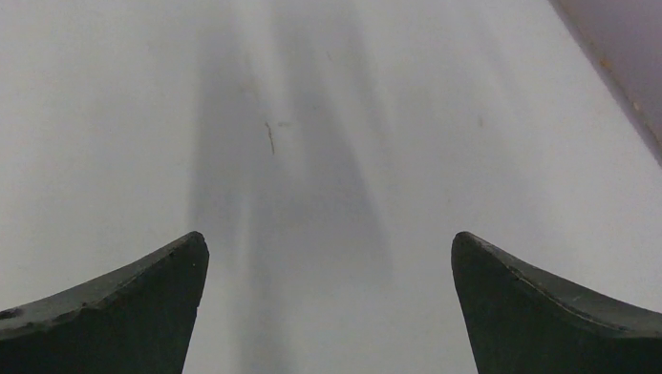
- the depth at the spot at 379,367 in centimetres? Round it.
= 20
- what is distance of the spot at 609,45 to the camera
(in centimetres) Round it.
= 34
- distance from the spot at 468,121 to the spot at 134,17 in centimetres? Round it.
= 26
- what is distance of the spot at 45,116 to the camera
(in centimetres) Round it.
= 27
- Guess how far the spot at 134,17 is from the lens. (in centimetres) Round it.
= 32
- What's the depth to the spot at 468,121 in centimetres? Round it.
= 28
